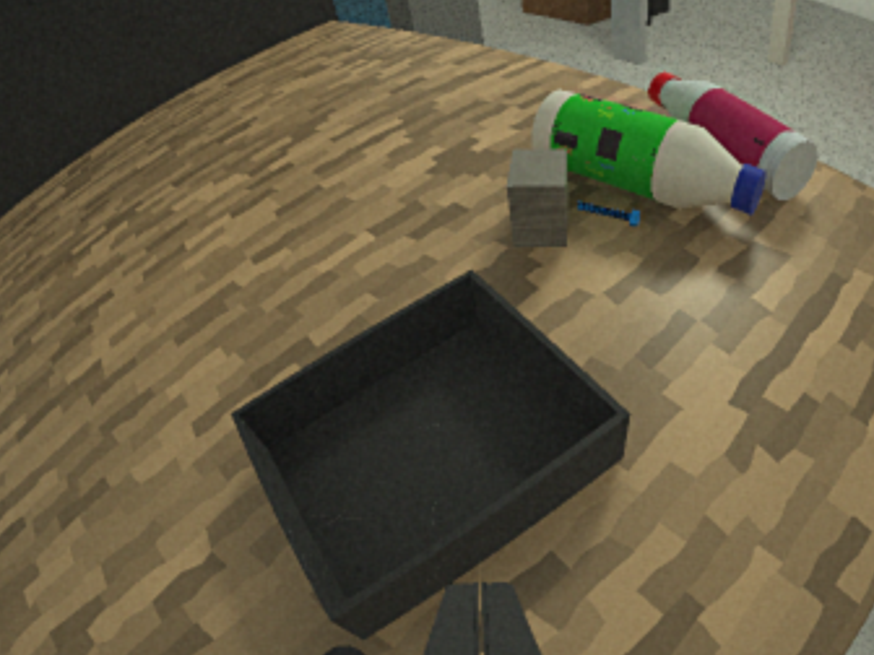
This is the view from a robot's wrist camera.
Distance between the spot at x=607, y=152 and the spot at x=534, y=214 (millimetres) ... 69 millimeters
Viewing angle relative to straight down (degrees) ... 44 degrees
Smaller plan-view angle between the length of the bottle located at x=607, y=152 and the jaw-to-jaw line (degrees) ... 40 degrees
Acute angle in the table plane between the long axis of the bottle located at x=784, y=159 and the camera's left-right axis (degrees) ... 68 degrees
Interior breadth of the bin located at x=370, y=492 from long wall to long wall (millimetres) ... 105 millimeters
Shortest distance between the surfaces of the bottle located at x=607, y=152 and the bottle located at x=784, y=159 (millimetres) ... 16 millimeters
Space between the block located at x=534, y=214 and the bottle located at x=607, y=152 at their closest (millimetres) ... 20 millimeters
